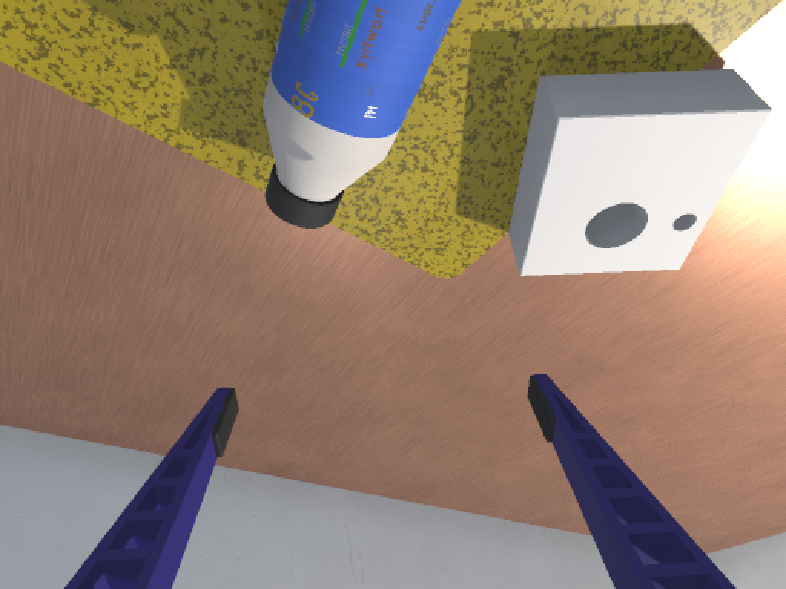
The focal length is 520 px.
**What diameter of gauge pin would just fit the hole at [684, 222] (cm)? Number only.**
1.0

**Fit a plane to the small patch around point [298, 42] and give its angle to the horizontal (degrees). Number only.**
51

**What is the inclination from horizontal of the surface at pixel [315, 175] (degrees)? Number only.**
24

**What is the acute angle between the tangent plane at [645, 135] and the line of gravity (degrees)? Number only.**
90

